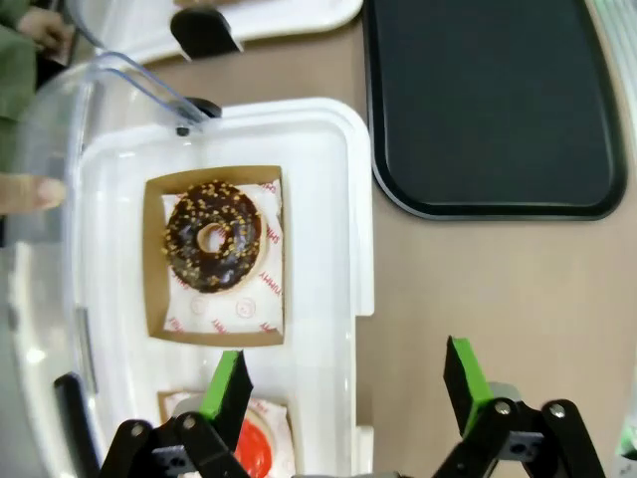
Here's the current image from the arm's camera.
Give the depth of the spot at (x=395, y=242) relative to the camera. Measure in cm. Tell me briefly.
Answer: It's 30cm away.
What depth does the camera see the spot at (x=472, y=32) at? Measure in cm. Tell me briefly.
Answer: It's roughly 30cm from the lens.
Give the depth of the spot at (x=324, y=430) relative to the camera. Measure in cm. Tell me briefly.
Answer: About 30cm.
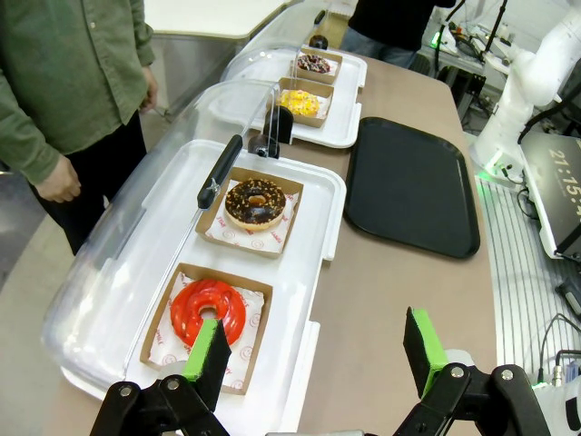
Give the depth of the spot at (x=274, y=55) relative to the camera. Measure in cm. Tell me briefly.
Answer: It's 57cm away.
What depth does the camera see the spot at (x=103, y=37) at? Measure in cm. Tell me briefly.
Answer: It's roughly 49cm from the lens.
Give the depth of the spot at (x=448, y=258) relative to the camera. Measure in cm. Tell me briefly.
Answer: About 52cm.
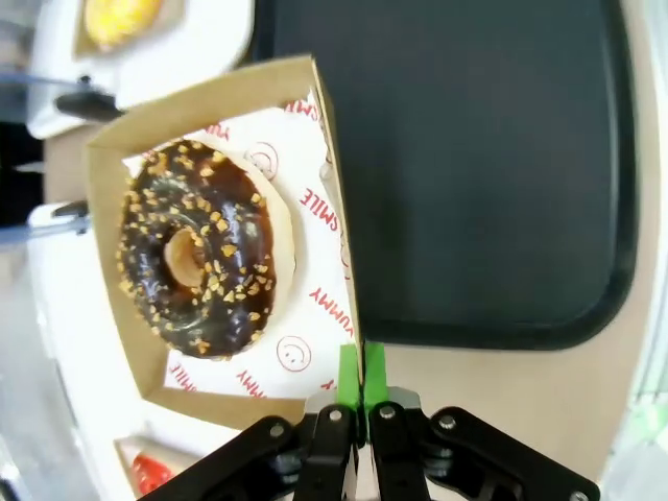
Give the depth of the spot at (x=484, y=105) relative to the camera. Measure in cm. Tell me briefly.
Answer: It's 22cm away.
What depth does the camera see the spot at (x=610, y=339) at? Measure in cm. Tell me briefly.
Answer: It's roughly 22cm from the lens.
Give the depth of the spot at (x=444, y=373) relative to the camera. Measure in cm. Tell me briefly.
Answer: About 26cm.
